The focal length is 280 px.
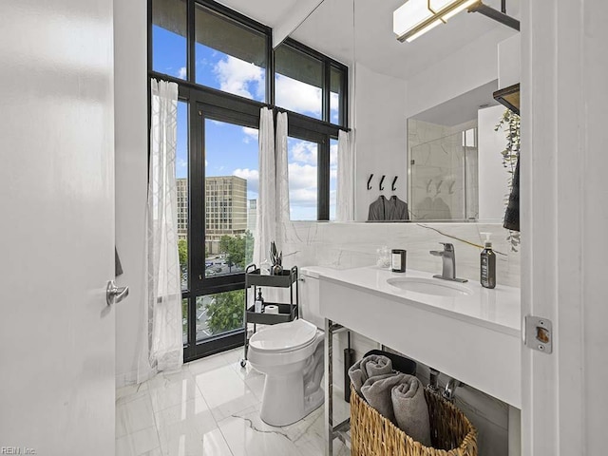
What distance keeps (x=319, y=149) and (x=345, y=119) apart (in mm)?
412

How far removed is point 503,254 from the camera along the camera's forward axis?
3.76ft

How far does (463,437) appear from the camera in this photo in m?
1.01

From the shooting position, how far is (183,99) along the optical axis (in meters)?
2.24

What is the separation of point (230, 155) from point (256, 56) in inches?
38.4

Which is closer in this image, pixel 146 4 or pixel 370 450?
pixel 370 450

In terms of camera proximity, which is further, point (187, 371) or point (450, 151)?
point (187, 371)

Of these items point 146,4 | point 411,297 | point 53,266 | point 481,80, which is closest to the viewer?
point 53,266

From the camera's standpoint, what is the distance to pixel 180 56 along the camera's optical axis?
2.25 m

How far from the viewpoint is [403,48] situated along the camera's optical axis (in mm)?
1606

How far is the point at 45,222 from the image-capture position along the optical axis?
0.45m

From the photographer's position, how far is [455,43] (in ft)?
4.49

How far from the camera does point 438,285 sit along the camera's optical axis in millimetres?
1266

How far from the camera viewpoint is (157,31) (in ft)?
7.04

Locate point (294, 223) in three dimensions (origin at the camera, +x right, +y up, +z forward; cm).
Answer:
(-8, 4, 254)

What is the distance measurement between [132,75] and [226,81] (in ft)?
2.46

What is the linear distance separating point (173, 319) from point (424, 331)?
1835mm

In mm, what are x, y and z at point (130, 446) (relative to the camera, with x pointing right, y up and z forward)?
(-890, -1124, 1438)

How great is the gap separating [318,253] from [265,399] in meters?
1.05

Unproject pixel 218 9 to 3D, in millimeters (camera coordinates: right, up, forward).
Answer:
(-730, 1860, 2379)

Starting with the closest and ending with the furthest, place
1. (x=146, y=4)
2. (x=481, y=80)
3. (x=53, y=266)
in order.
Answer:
1. (x=53, y=266)
2. (x=481, y=80)
3. (x=146, y=4)

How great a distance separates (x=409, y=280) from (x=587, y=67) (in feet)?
3.31

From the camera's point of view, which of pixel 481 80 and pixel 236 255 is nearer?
pixel 481 80
